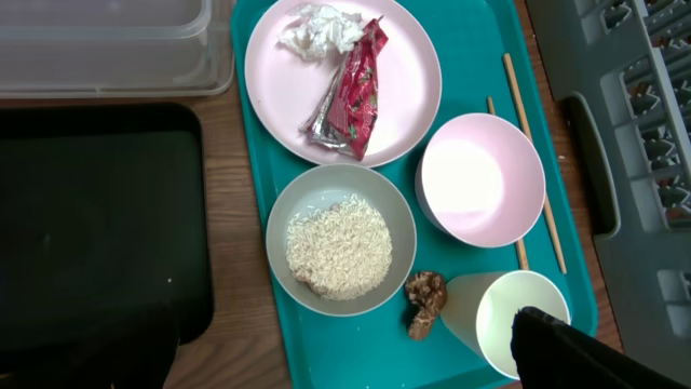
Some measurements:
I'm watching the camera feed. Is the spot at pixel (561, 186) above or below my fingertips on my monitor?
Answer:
above
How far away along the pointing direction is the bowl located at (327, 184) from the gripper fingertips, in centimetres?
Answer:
~21 cm
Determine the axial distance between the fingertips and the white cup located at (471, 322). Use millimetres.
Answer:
~118 mm
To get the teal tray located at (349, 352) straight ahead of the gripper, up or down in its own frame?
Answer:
down
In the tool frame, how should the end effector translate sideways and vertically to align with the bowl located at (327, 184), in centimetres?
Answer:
left by 2 cm, down by 6 cm
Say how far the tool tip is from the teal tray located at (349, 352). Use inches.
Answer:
~9 in
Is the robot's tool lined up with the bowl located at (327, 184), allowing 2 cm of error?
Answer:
no
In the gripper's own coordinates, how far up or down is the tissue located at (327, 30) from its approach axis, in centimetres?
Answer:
up by 7 cm
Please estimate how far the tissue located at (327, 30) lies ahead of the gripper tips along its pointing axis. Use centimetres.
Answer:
~28 cm
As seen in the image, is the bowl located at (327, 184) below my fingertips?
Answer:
no
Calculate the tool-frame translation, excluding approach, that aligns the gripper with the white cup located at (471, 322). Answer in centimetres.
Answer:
right by 9 cm, down by 12 cm
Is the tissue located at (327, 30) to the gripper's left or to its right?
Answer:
left
